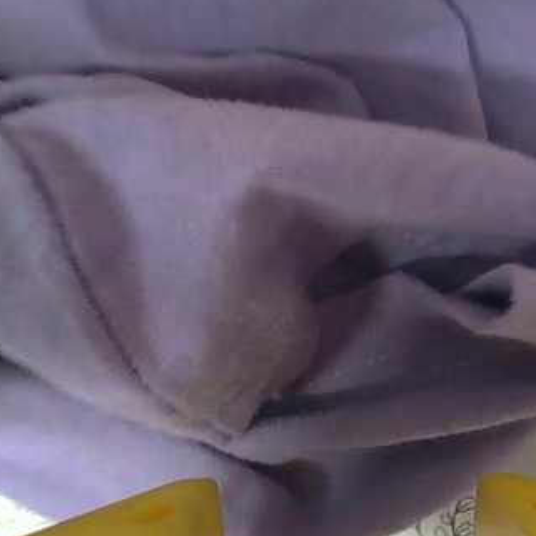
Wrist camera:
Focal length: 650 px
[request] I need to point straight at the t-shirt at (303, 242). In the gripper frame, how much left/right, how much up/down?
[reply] Left 7 mm, then up 30 mm
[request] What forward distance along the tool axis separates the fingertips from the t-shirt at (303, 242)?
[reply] About 26 mm
